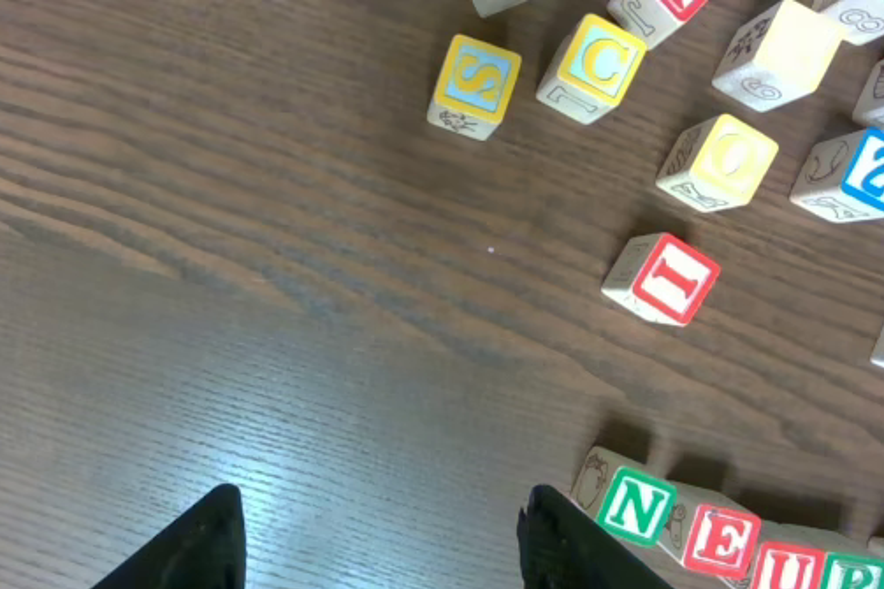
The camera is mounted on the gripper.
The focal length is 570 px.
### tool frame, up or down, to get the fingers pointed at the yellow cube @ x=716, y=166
up

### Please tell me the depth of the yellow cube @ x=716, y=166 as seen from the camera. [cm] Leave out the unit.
23.9

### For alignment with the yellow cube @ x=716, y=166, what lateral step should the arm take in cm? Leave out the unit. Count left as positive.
-14.3

